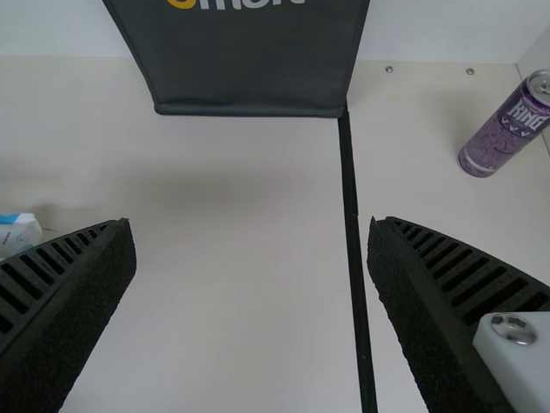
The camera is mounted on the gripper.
Checking: how far is the spot at x=17, y=234 from my camera right now? -> 15.4 inches
What distance separates the point at x=321, y=383 from the camera? -> 15.2 inches
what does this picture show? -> a wrist-camera view of an open black gripper above a white surface, with a purple can on the right and a dark printed panel at the back.
From the point at x=321, y=383, how far is the spot at x=17, y=234? -> 15.3 inches
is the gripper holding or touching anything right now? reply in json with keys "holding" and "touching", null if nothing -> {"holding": null, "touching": null}
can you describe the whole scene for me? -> two black, ribbed gripper fingers are open over a white surface with a black strip running along it. a purple can stands off to the right, and a dark panel with part of a printed word on it is at the top. at the left edge there's a bit of a white and blue item, partly out of view.
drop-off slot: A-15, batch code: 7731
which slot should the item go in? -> slot A-15
